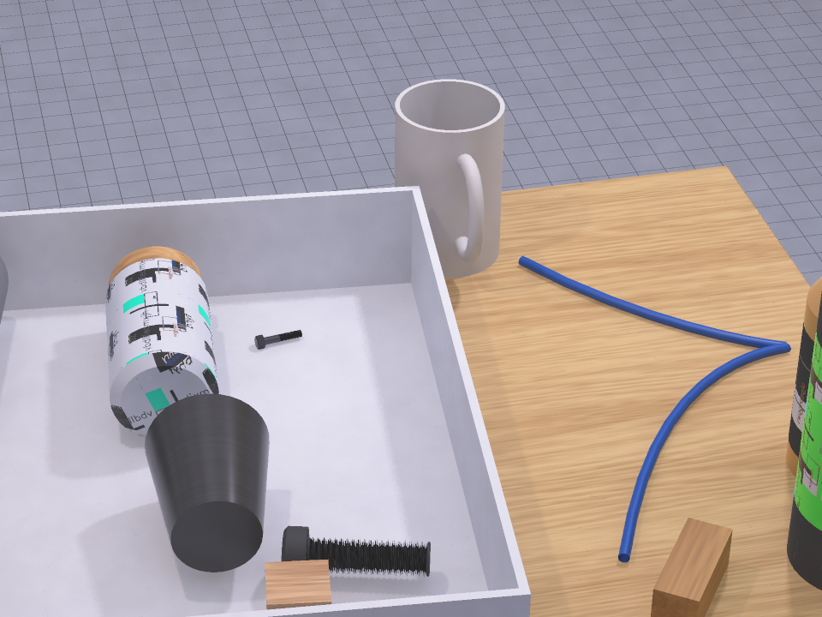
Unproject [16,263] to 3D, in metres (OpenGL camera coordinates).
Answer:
(-0.254, 0.029, -1.427)

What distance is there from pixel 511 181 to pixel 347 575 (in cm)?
163.4

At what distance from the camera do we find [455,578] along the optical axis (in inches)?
48.56

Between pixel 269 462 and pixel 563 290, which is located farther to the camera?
pixel 563 290

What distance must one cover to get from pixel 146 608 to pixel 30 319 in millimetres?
296

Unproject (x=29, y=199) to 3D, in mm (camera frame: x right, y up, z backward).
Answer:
(-478, 137, -2782)

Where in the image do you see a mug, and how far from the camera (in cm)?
(454, 167), 144.1 cm

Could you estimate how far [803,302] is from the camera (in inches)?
57.85

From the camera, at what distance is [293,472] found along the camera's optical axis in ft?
4.30

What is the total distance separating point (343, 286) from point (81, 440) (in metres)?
0.23

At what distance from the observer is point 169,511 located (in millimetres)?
1207

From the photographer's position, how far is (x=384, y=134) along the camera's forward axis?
115.24 inches

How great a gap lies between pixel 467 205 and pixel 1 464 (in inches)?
13.91

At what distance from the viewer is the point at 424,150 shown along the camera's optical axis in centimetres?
143.8

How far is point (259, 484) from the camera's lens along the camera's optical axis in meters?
1.22

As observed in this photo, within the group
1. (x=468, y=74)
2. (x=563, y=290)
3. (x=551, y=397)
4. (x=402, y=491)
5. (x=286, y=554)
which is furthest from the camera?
(x=468, y=74)

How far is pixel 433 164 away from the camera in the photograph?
1.44 metres
